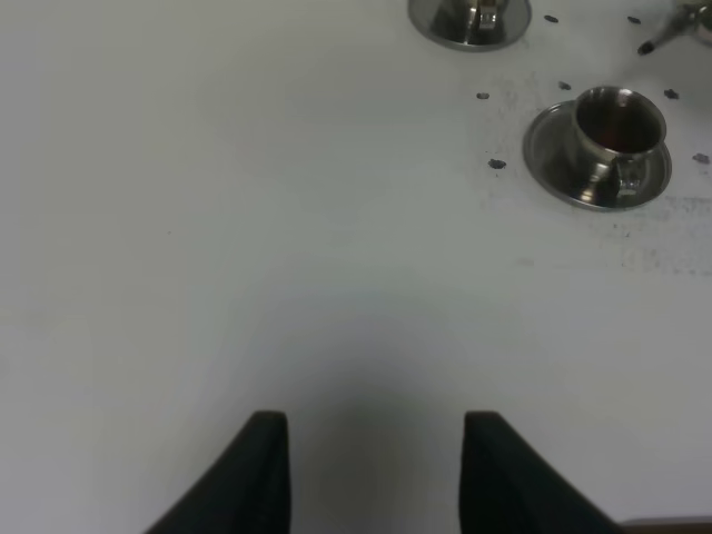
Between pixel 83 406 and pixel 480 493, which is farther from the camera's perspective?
pixel 83 406

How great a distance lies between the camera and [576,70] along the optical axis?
1.647 feet

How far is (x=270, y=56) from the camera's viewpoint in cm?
49.1

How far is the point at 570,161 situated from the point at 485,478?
1.197ft

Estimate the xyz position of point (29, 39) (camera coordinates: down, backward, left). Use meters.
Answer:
(-0.165, -0.485, 0.237)

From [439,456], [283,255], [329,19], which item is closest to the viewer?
[439,456]

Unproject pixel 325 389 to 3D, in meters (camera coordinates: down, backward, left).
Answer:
(0.064, -0.363, 0.020)

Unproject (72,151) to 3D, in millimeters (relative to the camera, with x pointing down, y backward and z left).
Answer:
(-76, -435, 185)

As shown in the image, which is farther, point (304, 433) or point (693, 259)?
point (693, 259)

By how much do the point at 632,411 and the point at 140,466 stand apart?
0.26 metres

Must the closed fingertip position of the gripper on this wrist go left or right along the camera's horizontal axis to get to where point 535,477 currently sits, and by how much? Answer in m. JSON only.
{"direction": "right", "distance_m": 0.021}

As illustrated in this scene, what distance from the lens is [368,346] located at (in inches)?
14.85

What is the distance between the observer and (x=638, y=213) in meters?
0.43

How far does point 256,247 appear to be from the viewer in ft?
1.33

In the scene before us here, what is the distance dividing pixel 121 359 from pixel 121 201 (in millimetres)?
106

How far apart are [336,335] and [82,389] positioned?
136 mm

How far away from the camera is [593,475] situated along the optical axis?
1.143ft

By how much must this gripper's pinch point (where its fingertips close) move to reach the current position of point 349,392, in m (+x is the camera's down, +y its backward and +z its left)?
(0.035, -0.239, 0.010)

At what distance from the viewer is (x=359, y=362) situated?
37.2cm

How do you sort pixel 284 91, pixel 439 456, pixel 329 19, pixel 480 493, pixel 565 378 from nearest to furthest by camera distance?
1. pixel 480 493
2. pixel 439 456
3. pixel 565 378
4. pixel 284 91
5. pixel 329 19

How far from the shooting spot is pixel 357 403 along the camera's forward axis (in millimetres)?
360

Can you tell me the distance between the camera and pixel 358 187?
1.425 feet

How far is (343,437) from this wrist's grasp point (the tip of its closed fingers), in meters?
0.23

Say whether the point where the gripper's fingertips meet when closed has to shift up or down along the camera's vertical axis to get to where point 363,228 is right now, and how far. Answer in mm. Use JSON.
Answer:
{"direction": "up", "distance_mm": 57}

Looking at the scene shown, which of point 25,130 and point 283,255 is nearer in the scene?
point 283,255

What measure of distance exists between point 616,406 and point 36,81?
42.4 centimetres

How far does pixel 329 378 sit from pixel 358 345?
1.01 inches
